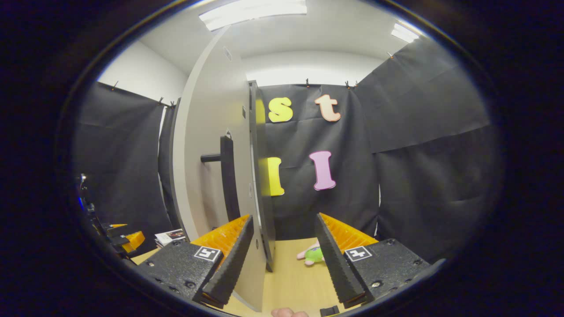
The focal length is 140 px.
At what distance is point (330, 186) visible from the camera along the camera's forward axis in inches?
34.64

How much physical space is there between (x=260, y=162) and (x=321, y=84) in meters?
1.02

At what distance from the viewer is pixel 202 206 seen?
12.6 cm

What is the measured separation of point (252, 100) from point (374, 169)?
94.2 centimetres

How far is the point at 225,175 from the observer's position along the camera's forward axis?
0.488ft

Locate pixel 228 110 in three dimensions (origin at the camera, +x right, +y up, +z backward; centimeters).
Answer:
(-10.7, 11.6, -24.7)

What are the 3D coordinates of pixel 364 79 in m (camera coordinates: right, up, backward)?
(0.667, 0.771, -0.817)

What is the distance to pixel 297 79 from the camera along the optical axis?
107.0cm

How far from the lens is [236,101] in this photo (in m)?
0.30

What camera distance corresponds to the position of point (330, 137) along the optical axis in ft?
3.08

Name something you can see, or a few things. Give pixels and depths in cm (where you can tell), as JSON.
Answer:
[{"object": "handle", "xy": [228, 176]}, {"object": "door", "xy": [207, 176], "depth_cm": 14.9}]

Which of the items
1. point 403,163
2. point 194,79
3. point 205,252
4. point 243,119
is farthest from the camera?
point 403,163

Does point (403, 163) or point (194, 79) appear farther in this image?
point (403, 163)

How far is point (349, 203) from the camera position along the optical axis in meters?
0.88

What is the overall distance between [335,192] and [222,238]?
2.994 feet

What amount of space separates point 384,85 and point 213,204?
1.15 meters

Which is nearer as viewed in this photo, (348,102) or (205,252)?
(205,252)

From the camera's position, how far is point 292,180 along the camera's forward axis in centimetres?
91.5
